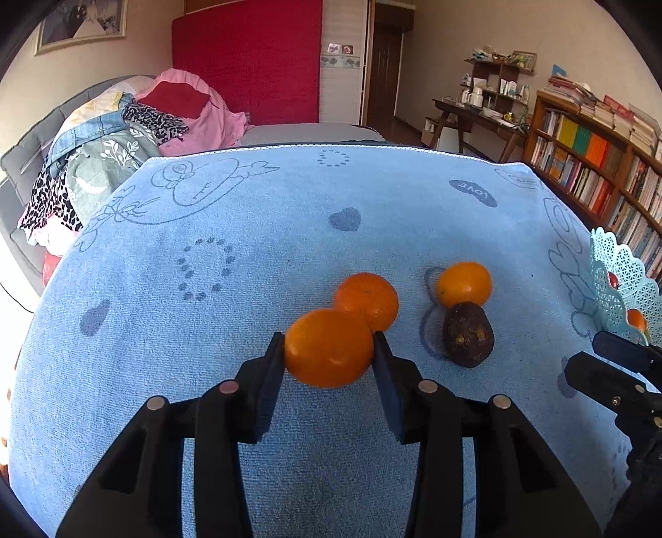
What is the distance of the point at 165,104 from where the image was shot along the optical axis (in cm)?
101.5

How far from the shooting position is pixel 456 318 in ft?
0.444

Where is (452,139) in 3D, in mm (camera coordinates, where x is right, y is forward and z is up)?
(1371, 2294, 1477)

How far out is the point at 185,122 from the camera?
964 mm

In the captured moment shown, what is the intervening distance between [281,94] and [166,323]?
294.8cm

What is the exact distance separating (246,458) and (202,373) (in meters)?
0.054

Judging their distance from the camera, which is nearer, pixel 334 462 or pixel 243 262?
pixel 334 462

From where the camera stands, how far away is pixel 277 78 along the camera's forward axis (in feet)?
7.007

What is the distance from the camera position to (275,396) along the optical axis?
9.0 centimetres

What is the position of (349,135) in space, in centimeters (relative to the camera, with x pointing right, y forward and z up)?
(15.6, 165.0, 100.1)

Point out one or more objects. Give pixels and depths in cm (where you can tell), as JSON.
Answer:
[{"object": "dark brown fruit", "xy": [467, 334], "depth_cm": 12.9}, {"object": "blue towel", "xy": [206, 331], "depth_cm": 14.3}, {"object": "bookshelf", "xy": [599, 174]}, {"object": "orange", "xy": [328, 347], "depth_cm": 10.0}, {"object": "desk", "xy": [475, 111], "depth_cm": 147.4}]

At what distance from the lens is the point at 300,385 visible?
0.419 feet

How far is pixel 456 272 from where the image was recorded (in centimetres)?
15.8

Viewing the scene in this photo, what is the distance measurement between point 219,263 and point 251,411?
0.451 feet

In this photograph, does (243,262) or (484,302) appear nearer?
(484,302)

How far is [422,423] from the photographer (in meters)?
0.065

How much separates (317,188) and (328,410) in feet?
0.726

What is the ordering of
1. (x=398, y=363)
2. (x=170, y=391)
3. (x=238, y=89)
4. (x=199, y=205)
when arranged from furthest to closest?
1. (x=238, y=89)
2. (x=199, y=205)
3. (x=170, y=391)
4. (x=398, y=363)
